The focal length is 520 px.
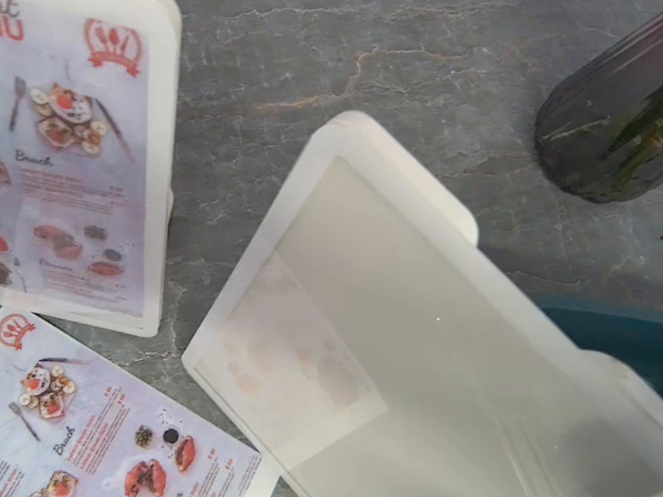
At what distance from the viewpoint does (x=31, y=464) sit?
0.936 feet

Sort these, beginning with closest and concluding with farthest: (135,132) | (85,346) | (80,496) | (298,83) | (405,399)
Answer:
1. (135,132)
2. (405,399)
3. (80,496)
4. (85,346)
5. (298,83)

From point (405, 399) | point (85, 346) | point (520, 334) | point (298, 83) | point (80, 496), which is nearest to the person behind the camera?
point (520, 334)

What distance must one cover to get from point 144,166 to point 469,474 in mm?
183

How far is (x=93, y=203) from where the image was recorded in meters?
0.236

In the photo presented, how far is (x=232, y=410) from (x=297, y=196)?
0.583 ft

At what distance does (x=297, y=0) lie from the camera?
1.511 feet

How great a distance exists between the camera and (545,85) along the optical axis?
0.503m

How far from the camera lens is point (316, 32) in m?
0.455

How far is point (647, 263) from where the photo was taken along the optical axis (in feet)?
1.541

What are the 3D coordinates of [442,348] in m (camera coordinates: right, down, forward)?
(0.038, 0.035, 0.201)

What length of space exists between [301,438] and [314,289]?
0.109 metres

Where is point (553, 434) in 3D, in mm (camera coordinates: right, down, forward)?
(74, 61, 195)

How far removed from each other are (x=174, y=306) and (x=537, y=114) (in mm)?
331

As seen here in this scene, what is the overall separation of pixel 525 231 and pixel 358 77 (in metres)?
0.175

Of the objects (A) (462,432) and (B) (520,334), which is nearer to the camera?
(B) (520,334)

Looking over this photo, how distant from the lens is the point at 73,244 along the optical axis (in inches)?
10.15

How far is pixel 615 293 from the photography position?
45.2cm

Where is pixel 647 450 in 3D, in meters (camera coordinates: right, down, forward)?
(0.094, 0.059, 0.178)

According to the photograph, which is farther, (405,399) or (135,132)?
(405,399)

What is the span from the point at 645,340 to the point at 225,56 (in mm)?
353

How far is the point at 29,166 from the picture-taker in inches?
8.60

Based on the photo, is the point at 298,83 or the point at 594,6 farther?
the point at 594,6
